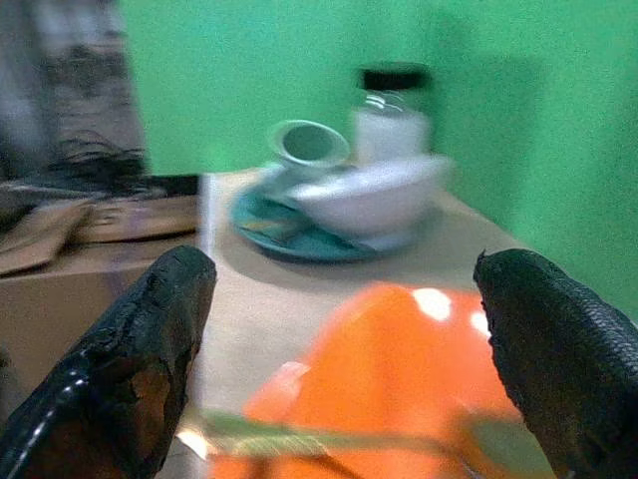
In camera coordinates, pixel (365, 104) has a depth of 52.9 cm.
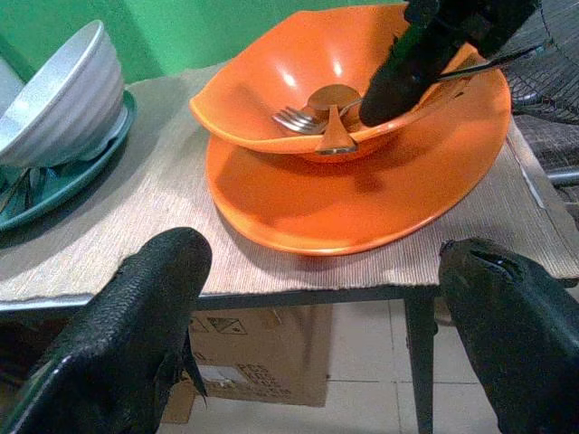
In camera coordinates, pixel (253, 133) has a depth of 23.9 cm.
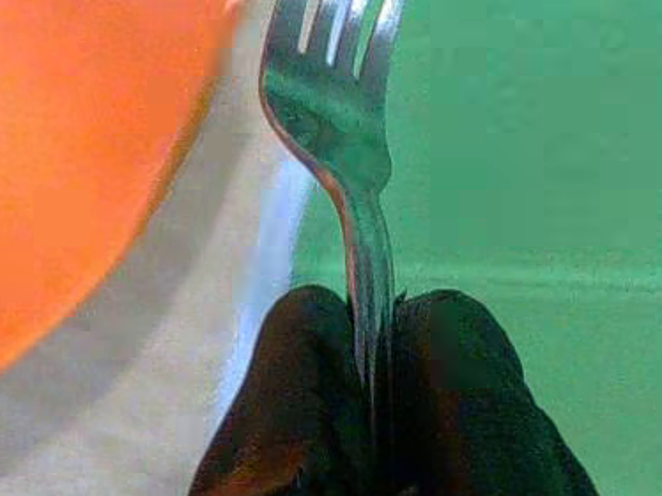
In camera coordinates, pixel (478, 202) has a depth of 18.9 cm.
